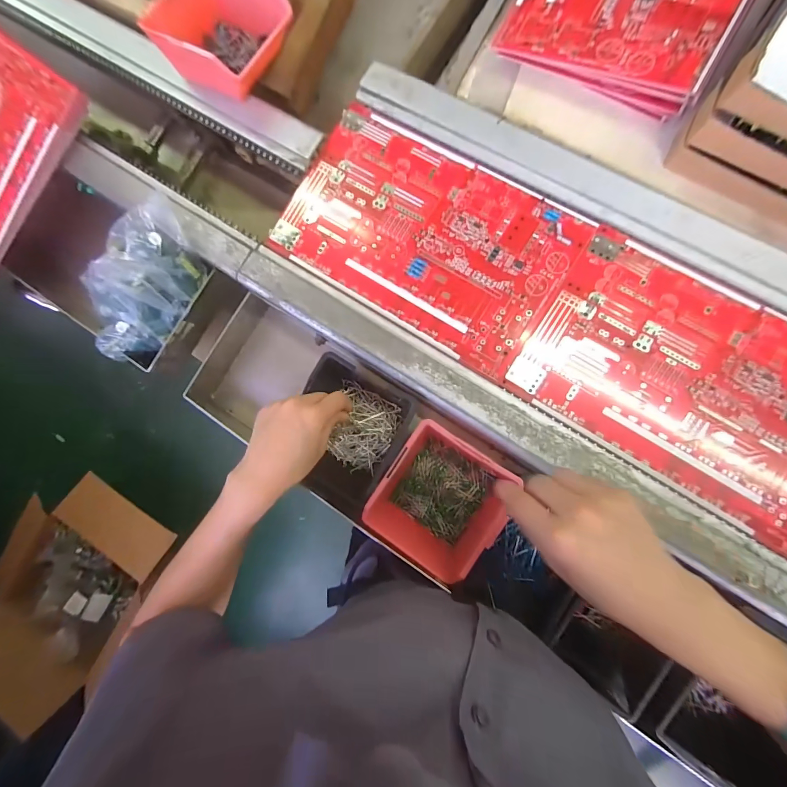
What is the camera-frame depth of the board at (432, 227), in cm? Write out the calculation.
Edges: (313, 164), (549, 307)
Real size parallel to the image plane: about 30.9 cm
Apparent size = sqrt((549 - 313)^2 + (307 - 164)^2) = 276 px
Focal length: about 380 px
Depth = focal length * real size / apparent size = 380 * 30.9 / 276 = 42.5 cm
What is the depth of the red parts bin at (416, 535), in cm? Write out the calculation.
Edges: (477, 450), (405, 558)
Real size parallel to the image plane: about 14.0 cm
Apparent size = sqrt((477 - 405)^2 + (558 - 450)^2) = 130 px
Depth = focal length * real size / apparent size = 380 * 14.0 / 130 = 40.9 cm
